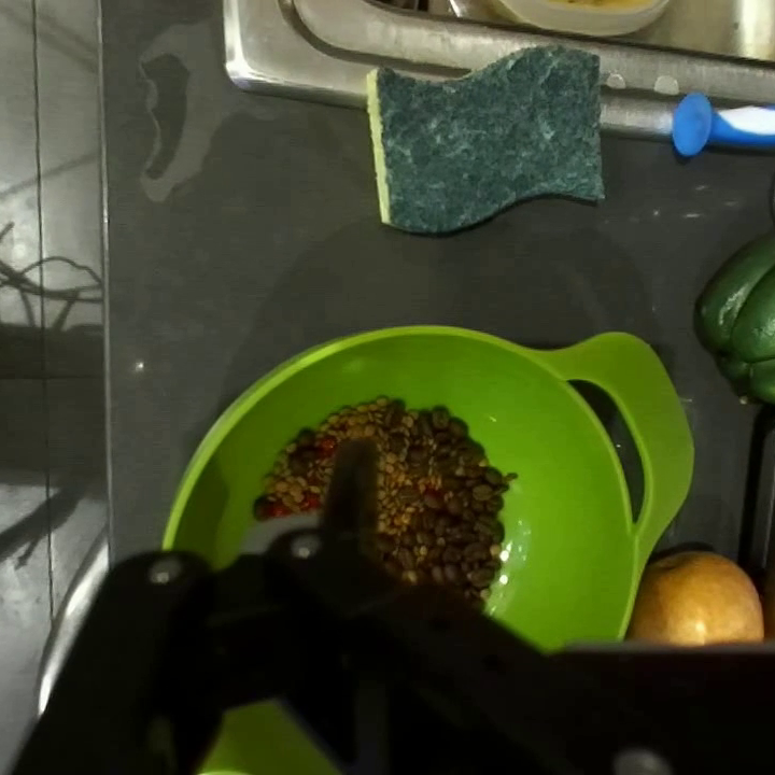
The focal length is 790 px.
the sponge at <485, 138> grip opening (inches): 2.4
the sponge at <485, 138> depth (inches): 13.9
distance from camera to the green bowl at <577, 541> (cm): 35.0
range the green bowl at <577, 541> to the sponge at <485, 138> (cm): 18.4
